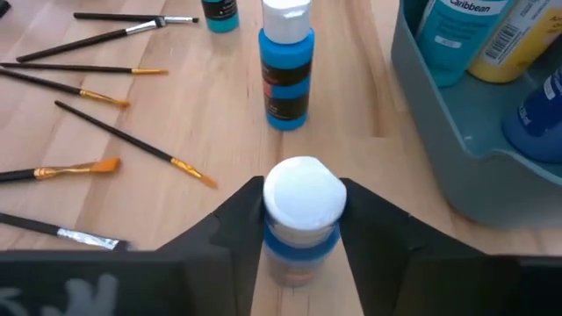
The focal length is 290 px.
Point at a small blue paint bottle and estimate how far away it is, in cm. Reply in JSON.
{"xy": [285, 38], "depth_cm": 15.5}
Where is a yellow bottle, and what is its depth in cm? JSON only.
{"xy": [529, 30], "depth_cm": 19.8}
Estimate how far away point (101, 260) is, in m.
0.035
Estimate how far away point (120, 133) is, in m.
0.224
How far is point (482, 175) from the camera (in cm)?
14.3
